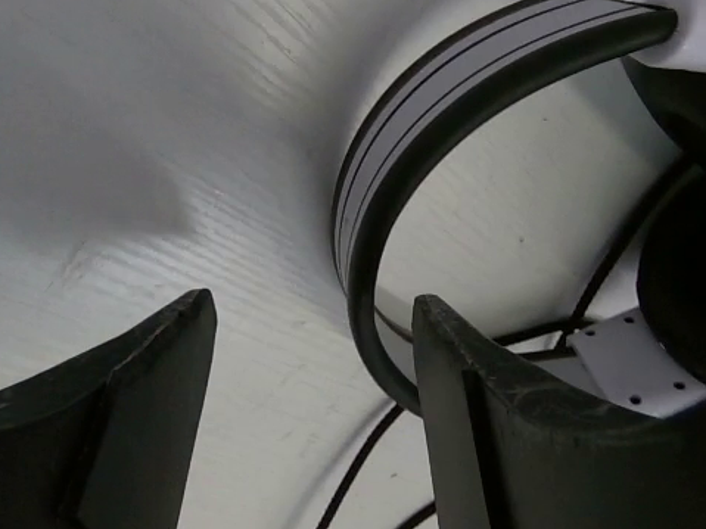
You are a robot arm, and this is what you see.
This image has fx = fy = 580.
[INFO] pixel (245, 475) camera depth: 22.8 centimeters
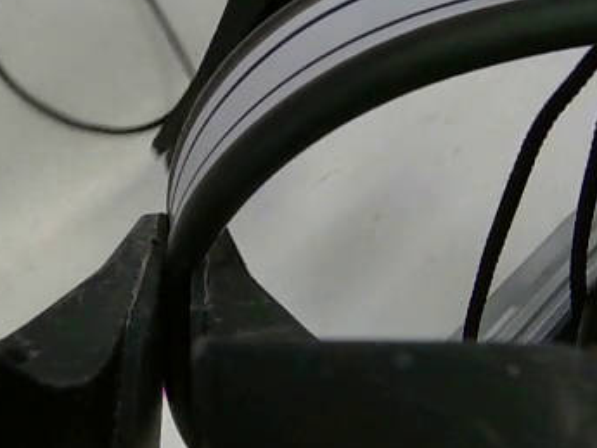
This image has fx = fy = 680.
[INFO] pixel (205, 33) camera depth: 54.0 centimeters
